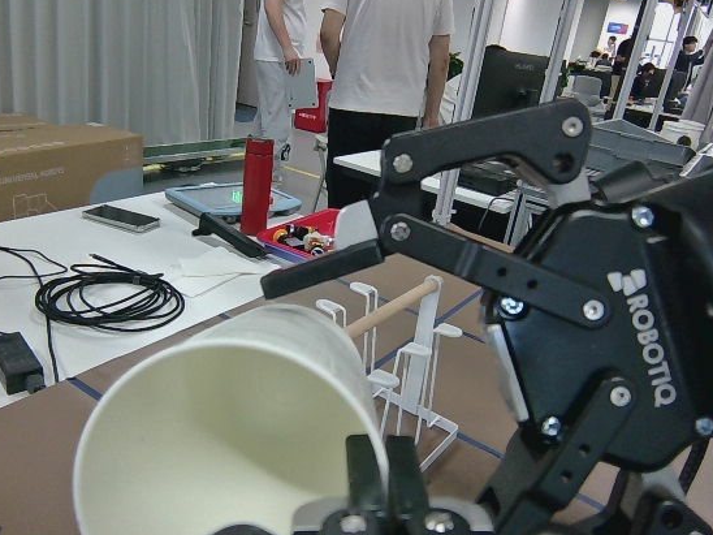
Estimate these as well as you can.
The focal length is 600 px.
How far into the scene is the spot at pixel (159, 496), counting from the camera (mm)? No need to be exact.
Looks like 181 mm.
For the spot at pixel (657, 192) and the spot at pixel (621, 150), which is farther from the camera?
The spot at pixel (621, 150) is more distant.
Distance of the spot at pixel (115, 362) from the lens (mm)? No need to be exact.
733 mm.
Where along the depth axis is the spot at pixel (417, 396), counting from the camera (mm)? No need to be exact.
Its depth is about 715 mm.
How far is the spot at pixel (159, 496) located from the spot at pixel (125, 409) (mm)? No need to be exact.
About 31 mm.
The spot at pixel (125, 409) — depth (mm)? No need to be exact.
It's 170 mm away.
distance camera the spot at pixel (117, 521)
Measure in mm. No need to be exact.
Approximately 163 mm.
